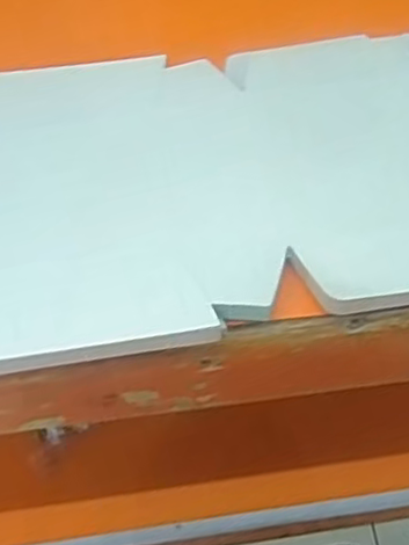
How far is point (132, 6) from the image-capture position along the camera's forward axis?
533 millimetres

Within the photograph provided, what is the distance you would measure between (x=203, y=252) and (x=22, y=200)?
0.306 feet

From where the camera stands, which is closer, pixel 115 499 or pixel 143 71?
pixel 143 71

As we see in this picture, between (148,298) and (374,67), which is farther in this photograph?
(374,67)

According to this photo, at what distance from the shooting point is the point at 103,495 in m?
0.988

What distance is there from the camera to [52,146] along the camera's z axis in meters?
0.386

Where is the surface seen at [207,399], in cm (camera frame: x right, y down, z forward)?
(0.2, 6.1, 37.8)

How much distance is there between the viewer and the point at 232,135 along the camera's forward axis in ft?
1.271

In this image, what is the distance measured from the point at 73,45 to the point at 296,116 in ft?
0.676

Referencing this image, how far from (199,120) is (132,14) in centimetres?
18.0

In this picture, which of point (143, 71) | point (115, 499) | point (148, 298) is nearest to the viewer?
point (148, 298)

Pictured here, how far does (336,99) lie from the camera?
39.9 cm

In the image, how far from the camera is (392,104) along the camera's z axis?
39.4 centimetres

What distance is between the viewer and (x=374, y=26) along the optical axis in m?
0.500

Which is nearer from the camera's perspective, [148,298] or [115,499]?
[148,298]

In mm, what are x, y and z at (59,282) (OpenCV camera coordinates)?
(-62, 3, 333)

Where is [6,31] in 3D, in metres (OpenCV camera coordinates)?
(-0.138, -0.168, 0.521)

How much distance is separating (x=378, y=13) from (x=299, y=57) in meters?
0.112

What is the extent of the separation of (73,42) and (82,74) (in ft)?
0.409

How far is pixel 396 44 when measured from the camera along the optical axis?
16.97 inches

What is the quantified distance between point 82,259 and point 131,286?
0.029m

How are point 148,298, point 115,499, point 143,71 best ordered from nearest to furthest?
point 148,298, point 143,71, point 115,499

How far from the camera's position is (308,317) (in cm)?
33.3
